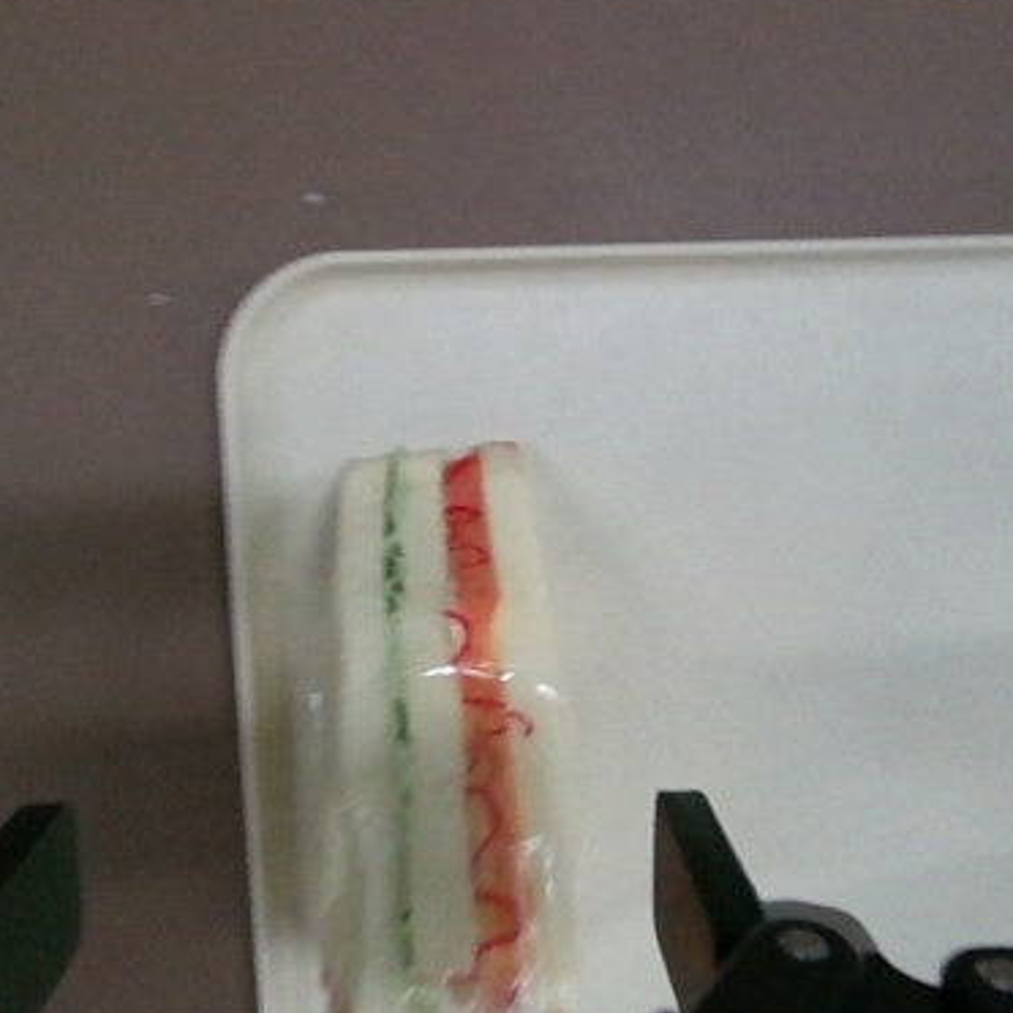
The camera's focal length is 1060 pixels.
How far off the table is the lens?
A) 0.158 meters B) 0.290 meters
B

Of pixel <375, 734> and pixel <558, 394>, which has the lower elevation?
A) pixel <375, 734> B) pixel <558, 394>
B

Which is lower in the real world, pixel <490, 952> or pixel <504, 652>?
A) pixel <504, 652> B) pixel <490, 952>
A

